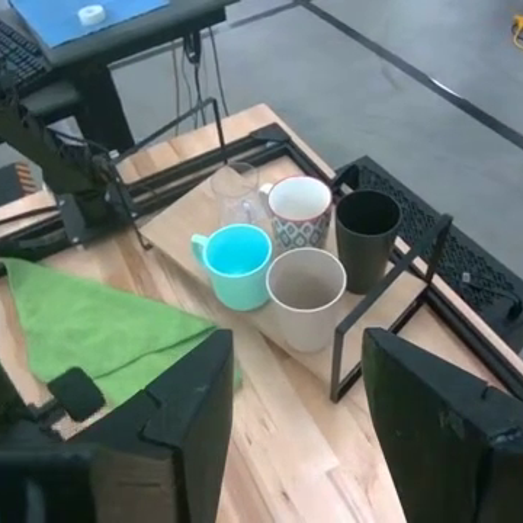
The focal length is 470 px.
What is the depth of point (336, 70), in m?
2.645
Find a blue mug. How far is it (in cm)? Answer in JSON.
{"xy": [233, 253], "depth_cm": 62.6}
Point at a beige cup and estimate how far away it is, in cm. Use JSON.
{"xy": [307, 270], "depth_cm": 55.2}
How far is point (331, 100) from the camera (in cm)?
246.4
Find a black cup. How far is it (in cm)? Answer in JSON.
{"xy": [369, 212], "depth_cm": 59.0}
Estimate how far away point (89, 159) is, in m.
0.715
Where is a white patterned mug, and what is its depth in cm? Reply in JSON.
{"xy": [298, 196], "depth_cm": 62.4}
